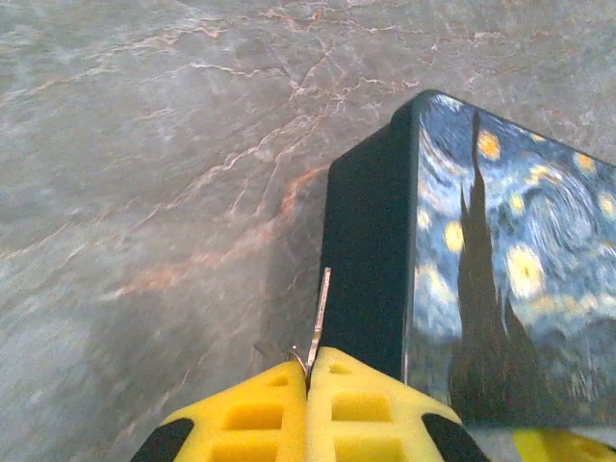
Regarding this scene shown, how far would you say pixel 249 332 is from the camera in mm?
179

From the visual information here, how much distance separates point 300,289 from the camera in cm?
19.4

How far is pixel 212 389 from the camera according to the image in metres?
0.167

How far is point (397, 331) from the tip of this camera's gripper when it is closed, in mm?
47

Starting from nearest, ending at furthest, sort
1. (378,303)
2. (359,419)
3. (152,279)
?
1. (359,419)
2. (378,303)
3. (152,279)

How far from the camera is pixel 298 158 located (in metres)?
0.207

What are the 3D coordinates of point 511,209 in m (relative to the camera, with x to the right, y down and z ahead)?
(0.088, -0.010, 0.159)

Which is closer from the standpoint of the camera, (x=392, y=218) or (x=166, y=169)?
(x=392, y=218)

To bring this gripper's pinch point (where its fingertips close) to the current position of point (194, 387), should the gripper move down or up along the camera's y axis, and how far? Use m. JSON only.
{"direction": "down", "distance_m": 0.033}

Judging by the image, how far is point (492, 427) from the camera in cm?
13.4

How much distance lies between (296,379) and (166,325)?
0.342ft

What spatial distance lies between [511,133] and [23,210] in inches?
8.21

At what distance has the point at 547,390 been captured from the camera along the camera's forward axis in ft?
0.489

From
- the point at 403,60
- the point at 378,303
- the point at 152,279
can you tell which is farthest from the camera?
the point at 403,60

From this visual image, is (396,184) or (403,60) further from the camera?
(403,60)

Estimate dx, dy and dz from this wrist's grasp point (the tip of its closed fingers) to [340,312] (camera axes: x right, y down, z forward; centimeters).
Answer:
(1.5, 0.1, 7.5)

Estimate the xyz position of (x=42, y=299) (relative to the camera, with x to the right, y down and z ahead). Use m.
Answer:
(-0.102, 0.027, 0.147)

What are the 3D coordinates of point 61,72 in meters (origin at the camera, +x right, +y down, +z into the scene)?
(-0.106, -0.070, 0.164)

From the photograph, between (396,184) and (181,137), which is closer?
(396,184)

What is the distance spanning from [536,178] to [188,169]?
0.160m

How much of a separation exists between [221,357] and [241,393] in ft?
0.344

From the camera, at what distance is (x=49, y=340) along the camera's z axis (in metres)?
0.146

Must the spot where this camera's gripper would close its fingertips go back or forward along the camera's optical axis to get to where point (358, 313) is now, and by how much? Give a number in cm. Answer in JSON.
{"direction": "forward", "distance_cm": 6.1}

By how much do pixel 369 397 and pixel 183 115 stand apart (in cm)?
16.0

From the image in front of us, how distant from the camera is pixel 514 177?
0.534 ft

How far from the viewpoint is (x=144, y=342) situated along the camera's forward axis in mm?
160

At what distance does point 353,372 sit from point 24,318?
13.3cm
